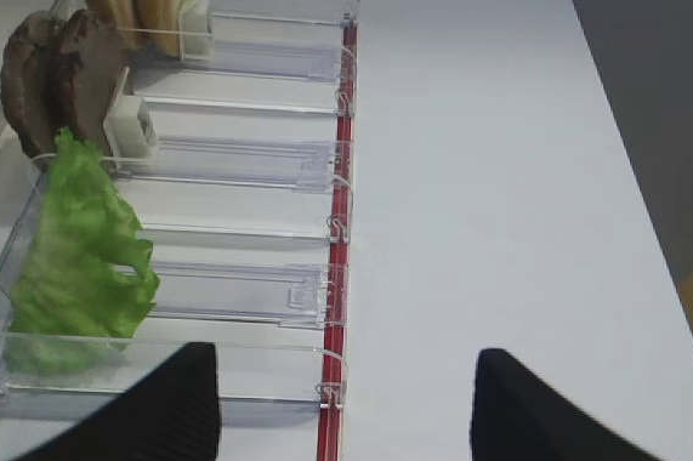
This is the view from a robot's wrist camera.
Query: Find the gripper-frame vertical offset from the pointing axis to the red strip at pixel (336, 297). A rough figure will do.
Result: 3 inches down.
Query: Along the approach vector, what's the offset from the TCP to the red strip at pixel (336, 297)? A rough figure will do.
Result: 8 inches.
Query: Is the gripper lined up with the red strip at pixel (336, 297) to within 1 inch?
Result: No.
